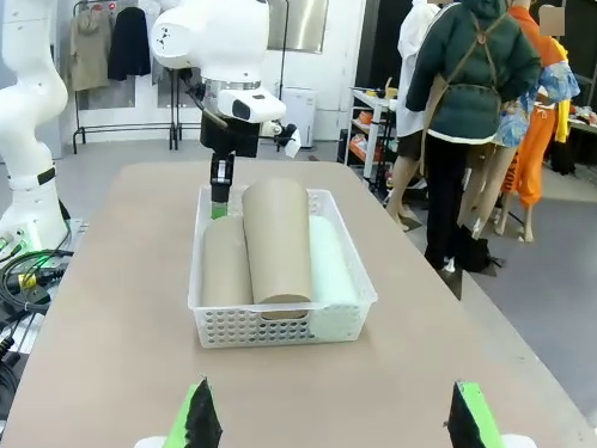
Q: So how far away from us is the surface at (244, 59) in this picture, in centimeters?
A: Estimated at 56 centimeters.
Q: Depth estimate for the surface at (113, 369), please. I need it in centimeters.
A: Around 44 centimeters.
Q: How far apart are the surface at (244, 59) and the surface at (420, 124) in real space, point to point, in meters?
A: Best guess: 1.80 meters.
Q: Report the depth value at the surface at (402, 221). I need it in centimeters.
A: The camera is 274 centimeters from the surface at (402, 221).
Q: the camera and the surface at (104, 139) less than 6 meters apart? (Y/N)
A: Y.
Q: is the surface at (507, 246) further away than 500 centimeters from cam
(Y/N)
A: N.
